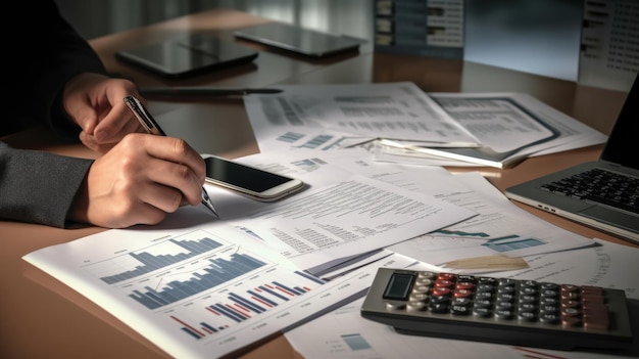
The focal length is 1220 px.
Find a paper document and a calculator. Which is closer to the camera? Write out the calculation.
Paper document: pixel (336, 209), depth ≈ 110.5 cm
Calculator: pixel (498, 309), depth ≈ 91.3 cm
Depths: 91.3 < 110.5
Answer: calculator
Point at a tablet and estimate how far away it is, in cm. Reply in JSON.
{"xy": [188, 55], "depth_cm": 157.2}
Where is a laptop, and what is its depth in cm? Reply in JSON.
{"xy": [594, 173], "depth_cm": 116.9}
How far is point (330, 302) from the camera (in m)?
0.954
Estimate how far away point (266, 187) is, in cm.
114.2
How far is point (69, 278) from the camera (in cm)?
97.9
